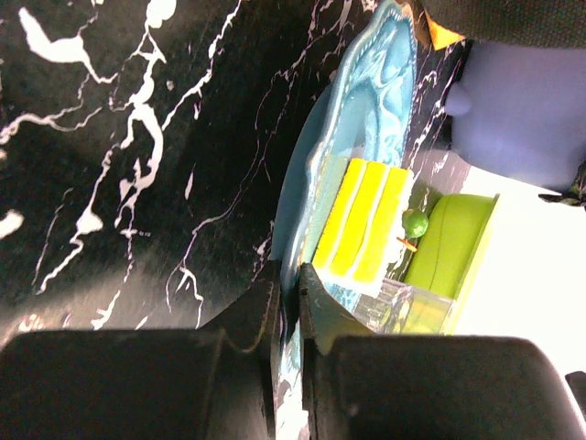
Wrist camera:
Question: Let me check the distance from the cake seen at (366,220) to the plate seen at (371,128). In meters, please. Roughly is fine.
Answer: 0.06m

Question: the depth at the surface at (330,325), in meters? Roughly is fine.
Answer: 0.08m

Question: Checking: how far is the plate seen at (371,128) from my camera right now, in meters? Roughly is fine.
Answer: 0.21m

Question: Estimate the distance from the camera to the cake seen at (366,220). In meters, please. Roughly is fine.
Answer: 0.19m

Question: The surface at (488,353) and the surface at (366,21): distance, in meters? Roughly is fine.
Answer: 0.22m

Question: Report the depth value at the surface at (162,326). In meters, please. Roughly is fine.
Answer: 0.15m

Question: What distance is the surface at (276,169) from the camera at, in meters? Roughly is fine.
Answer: 0.18m

